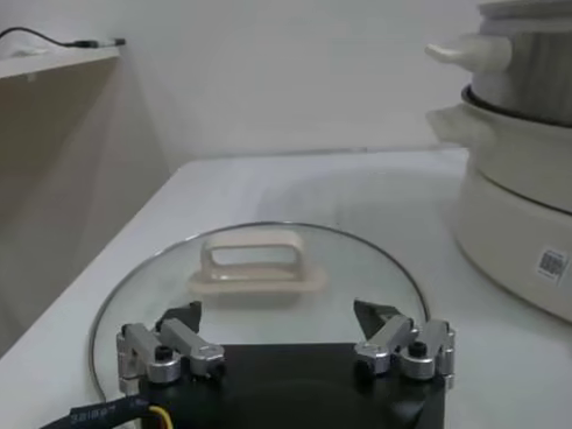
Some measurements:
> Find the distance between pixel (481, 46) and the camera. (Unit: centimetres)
28.9 cm
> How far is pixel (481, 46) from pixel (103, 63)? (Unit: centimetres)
61.6 cm
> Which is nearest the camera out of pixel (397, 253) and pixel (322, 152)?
Pixel (397, 253)
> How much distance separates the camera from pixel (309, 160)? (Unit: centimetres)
67.2 cm
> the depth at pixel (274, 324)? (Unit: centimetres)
31.6 cm
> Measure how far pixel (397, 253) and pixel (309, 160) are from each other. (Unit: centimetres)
31.0 cm
